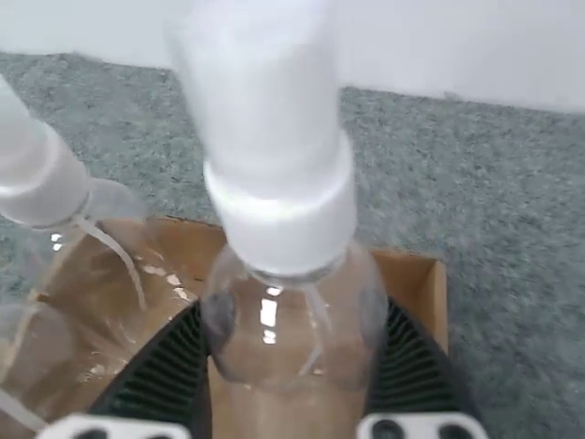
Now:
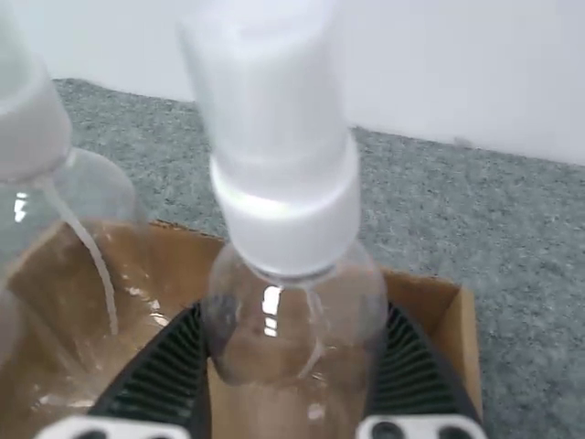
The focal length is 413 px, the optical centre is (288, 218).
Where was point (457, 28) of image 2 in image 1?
out of view
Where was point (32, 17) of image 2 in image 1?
out of view
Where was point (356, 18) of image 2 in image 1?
out of view
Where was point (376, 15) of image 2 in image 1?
out of view
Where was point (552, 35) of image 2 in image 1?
out of view
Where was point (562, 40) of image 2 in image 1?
out of view
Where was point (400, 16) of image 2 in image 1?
out of view
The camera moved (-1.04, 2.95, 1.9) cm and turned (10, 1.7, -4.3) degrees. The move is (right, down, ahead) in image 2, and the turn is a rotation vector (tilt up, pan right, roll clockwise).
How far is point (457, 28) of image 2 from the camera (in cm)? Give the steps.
Match in image 1: out of view, so can't triangulate
Depth by eye ≈ 25.3 cm
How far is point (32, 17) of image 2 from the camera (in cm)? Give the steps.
Match in image 1: out of view, so can't triangulate
Depth by eye ≈ 33.8 cm
